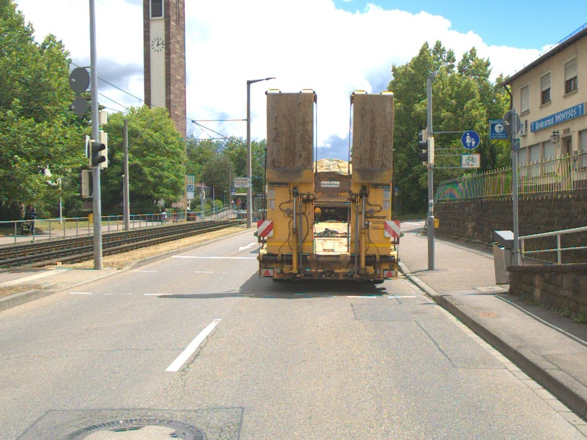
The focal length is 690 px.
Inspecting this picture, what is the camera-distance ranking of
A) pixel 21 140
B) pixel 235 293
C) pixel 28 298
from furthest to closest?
pixel 21 140 → pixel 235 293 → pixel 28 298

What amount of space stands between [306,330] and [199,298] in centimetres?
370

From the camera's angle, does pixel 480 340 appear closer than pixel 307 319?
Yes

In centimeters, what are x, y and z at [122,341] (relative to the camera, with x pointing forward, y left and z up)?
(801, 195, -132)

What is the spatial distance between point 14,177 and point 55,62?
6344 millimetres

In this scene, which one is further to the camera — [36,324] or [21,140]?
[21,140]

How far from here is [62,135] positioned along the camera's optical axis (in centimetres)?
3924

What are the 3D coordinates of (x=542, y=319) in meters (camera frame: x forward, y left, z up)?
(8.61, -3.16, -1.20)

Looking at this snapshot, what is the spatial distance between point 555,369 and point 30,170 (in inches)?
1447

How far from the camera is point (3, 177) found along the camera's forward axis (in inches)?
1475

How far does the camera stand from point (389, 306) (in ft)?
35.7

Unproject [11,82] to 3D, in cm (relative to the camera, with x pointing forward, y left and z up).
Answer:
(3693, 1485, 690)

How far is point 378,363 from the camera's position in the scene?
269 inches

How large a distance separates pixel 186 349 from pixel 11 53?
33.8m

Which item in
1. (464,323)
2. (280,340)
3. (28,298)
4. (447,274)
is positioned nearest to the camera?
(280,340)

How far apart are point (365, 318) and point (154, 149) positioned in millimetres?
66434

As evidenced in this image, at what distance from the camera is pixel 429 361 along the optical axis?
6922 millimetres

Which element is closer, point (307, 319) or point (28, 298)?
point (307, 319)

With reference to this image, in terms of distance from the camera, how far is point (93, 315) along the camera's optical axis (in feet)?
32.2

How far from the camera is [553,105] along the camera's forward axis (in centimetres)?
3099

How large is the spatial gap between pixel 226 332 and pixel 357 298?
374cm

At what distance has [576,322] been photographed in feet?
26.9

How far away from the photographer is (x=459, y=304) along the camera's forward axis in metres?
9.97
